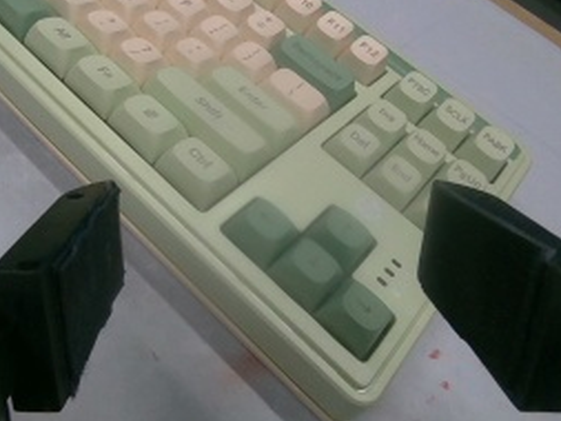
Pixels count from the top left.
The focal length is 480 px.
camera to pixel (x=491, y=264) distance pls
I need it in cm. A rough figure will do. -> The depth is 8 cm.
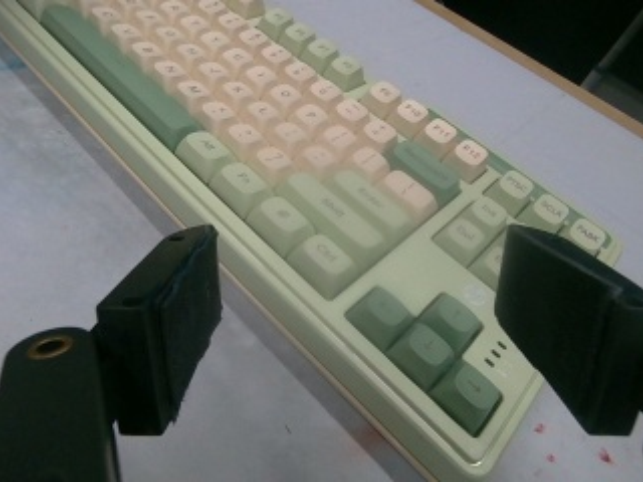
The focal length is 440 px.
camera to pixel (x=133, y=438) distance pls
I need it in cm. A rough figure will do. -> The depth is 13 cm.
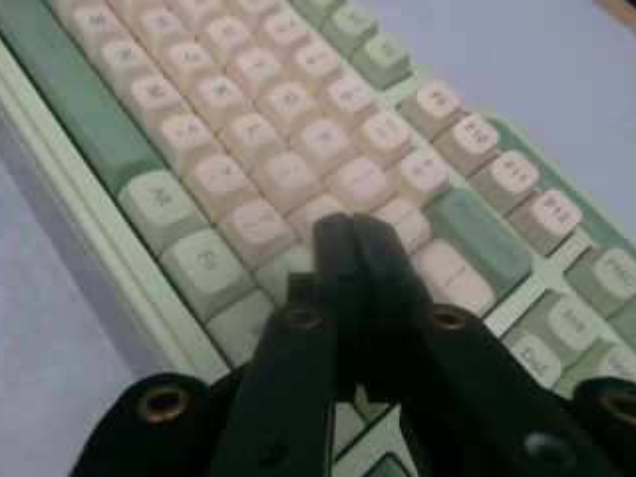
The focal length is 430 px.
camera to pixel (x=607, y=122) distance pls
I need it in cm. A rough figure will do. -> The depth is 25 cm.
